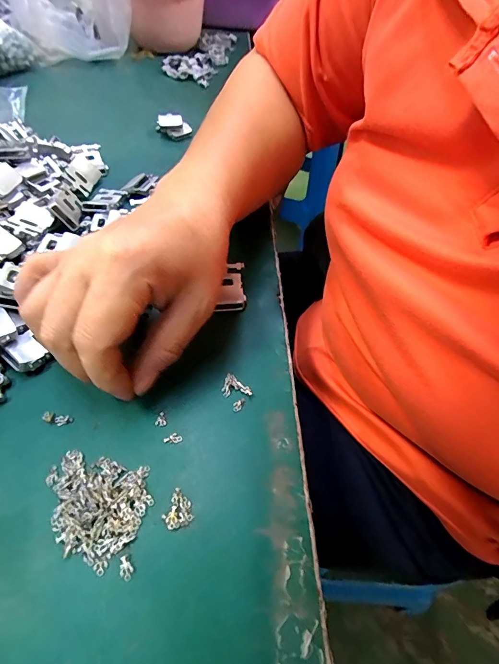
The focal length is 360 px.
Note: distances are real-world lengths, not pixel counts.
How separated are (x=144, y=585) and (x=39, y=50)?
2.028 ft

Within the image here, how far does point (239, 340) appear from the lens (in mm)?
236

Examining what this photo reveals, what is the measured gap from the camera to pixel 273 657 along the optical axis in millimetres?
141

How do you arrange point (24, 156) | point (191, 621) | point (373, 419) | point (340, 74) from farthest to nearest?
point (24, 156)
point (373, 419)
point (340, 74)
point (191, 621)

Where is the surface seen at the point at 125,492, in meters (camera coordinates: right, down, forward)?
(-0.059, 0.077, 0.172)

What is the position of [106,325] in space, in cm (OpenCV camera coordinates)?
(-6.2, -0.3, 15.6)

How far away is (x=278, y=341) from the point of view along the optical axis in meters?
0.236

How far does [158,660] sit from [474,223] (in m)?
0.226

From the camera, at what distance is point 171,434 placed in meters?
0.193

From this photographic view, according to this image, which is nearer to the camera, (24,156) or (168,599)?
(168,599)

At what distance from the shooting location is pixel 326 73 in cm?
23.6

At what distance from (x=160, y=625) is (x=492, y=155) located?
0.790ft

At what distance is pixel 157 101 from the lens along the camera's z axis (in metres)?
0.448

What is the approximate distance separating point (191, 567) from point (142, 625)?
2.7cm

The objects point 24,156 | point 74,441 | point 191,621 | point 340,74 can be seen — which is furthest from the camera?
point 24,156

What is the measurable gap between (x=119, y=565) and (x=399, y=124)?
24.6 centimetres

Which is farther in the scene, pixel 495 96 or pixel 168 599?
pixel 168 599

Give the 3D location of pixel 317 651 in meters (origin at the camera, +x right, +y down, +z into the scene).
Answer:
(0.027, 0.126, 0.142)

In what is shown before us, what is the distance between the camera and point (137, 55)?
0.526 m

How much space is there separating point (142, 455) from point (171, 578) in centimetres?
5.6

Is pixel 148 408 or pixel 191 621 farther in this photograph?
pixel 148 408

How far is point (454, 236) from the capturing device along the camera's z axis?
170mm

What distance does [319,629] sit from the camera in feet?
0.482
